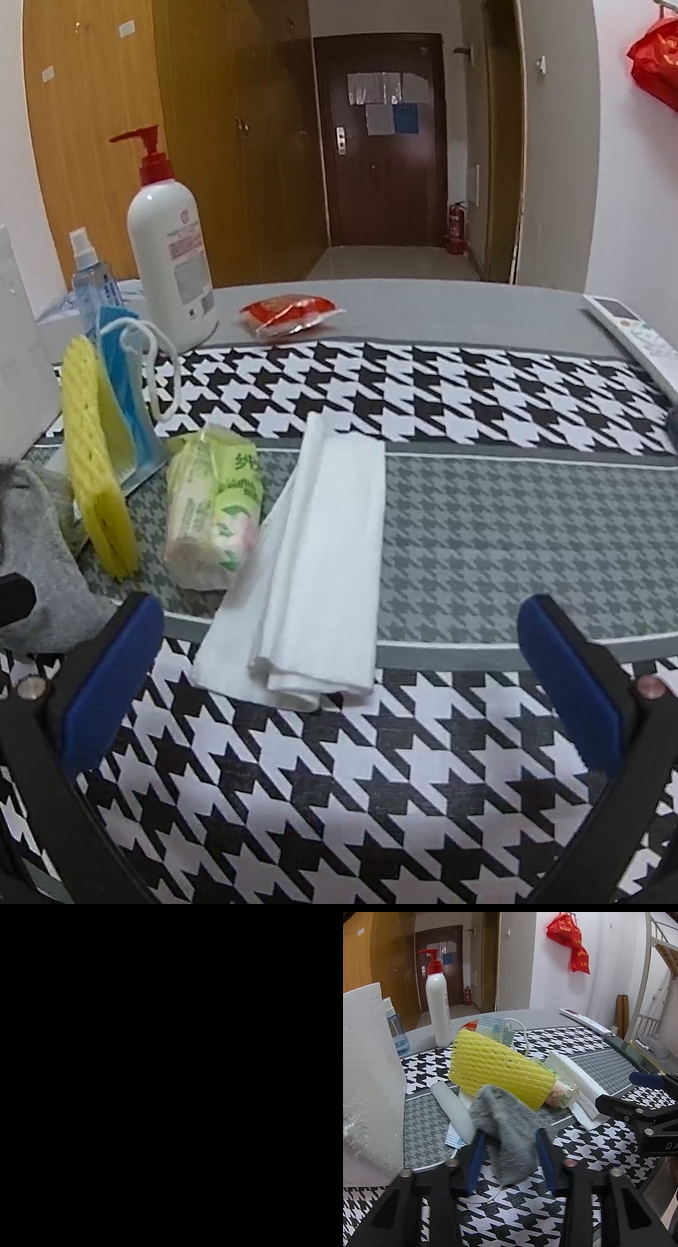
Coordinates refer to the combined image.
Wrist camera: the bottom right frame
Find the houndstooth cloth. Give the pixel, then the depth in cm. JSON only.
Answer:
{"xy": [535, 1215], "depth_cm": 9.6}

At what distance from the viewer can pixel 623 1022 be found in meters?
1.759

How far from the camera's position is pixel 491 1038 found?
16.2 centimetres

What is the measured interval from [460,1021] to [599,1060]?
1.179ft

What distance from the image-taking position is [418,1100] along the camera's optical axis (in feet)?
0.620

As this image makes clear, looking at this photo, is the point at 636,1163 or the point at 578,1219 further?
the point at 636,1163

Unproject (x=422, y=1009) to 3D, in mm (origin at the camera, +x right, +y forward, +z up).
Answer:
(-2014, 3003, 1659)

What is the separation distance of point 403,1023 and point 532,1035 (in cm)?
200.9

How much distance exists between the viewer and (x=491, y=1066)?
152mm

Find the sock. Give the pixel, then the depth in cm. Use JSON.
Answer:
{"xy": [509, 1133], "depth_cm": 11.0}

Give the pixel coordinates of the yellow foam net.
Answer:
(498, 1072)

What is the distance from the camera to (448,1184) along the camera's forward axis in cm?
5.7

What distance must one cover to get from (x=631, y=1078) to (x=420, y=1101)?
29.9 cm

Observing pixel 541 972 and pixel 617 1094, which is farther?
pixel 541 972

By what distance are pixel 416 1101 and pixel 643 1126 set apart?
247 mm

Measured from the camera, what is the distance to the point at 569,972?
1.167 meters

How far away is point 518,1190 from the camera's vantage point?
11.4 centimetres

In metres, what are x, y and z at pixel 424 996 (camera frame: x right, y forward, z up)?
(-1.920, 2.830, 1.921)

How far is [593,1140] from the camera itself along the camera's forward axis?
15.3 centimetres
